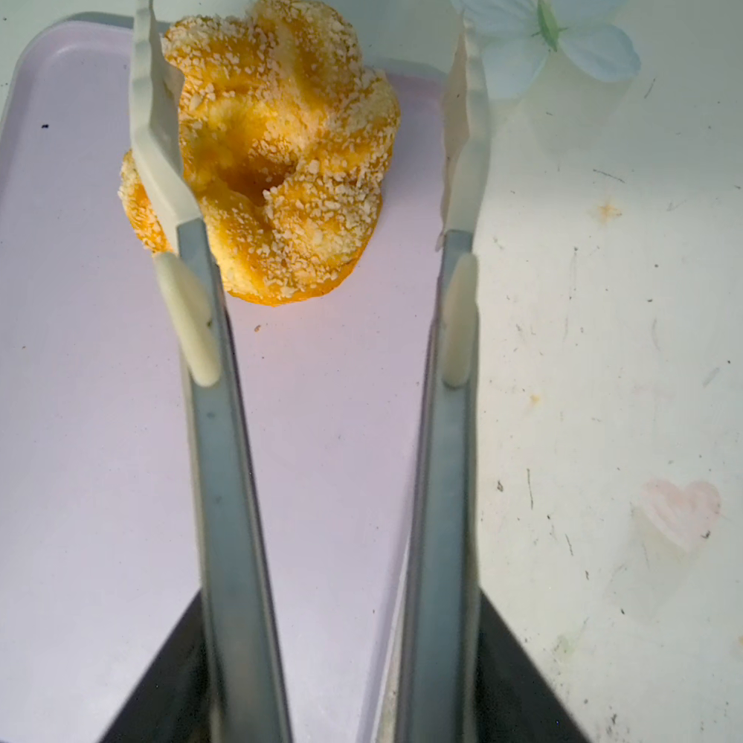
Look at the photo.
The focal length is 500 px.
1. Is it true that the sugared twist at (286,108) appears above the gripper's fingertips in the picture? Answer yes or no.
yes
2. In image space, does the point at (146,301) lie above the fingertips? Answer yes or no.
yes
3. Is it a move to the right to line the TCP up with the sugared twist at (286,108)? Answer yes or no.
no
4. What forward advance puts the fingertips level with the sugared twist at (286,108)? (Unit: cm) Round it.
17
